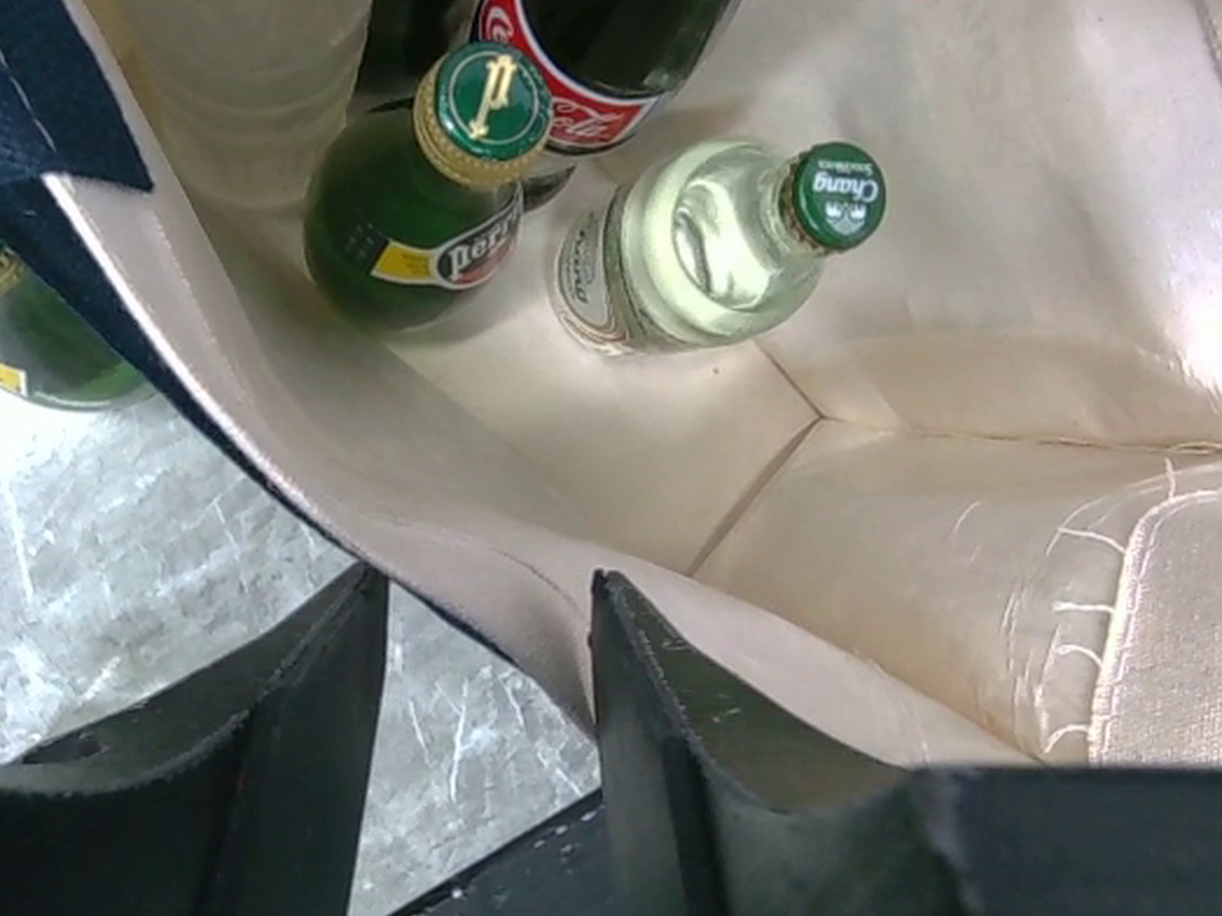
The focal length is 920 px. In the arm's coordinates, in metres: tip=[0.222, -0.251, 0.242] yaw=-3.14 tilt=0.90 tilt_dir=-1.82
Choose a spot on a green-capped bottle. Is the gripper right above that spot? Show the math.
Green-capped bottle: pixel (1, 314)
Going straight down, the gripper lands at: (488, 586)
Gap right in the image ≈ -0.089 m
Gap up in the image ≈ 0.051 m
Image right, in the arm's axes = (cos(yaw), sin(yaw)) = (cos(-3.14), sin(-3.14)) = (-1.000, -0.002)
Image up, in the arm's axes = (-sin(yaw), cos(yaw)) = (0.002, -1.000)
Move = gap right × image right + gap up × image up = -0.089 × (-1.000, -0.002) + 0.051 × (0.002, -1.000) = (0.089, -0.051) m
Target = tip + move = (0.222, -0.251) + (0.089, -0.051) = (0.311, -0.302) m
Distance to move = √(0.089² + (-0.051)²) = 0.103 m
Lined up (within 0.02 m)? 0.103 ≥ 0.02, so no
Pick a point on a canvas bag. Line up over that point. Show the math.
Canvas bag: pixel (961, 512)
Going straight down, the gripper lands at: (488, 586)
Gap right in the image ≈ 0.153 m
Gap up in the image ≈ 0.008 m
Image right, in the arm's axes = (cos(yaw), sin(yaw)) = (cos(-3.14), sin(-3.14)) = (-1.000, -0.002)
Image up, in the arm's axes = (-sin(yaw), cos(yaw)) = (0.002, -1.000)
Move = gap right × image right + gap up × image up = 0.153 × (-1.000, -0.002) + 0.008 × (0.002, -1.000) = (-0.153, -0.008) m
Target = tip + move = (0.222, -0.251) + (-0.153, -0.008) = (0.069, -0.259) m
Distance to move = √((-0.153)² + (-0.008)²) = 0.153 m
Lined up already (within 0.02 m)? 0.153 ≥ 0.02, so no
